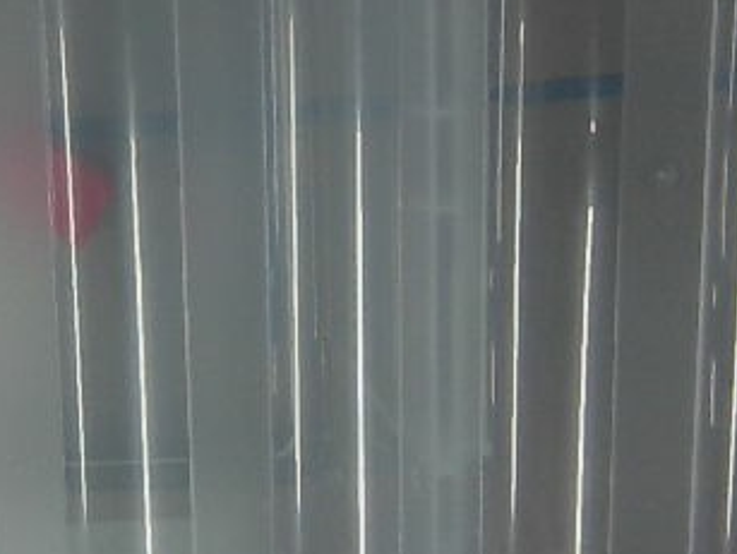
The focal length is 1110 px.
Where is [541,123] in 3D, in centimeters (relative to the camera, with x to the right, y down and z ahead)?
(7.5, -6.8, 49.6)

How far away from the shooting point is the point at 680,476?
1.775ft

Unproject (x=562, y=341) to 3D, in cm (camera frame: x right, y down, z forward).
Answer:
(8.7, 2.9, 51.9)

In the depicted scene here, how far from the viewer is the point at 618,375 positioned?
0.526 meters

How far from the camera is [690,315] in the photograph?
524 mm

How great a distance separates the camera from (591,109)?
49.7 cm

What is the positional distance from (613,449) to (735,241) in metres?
0.110

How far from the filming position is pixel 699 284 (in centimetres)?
52.1

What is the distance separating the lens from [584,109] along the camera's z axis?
0.497 meters

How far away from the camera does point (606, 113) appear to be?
1.635 ft

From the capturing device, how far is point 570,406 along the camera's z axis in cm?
52.6

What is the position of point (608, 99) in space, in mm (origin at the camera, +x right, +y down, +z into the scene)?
(104, -78, 497)

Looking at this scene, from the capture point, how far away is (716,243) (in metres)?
0.518
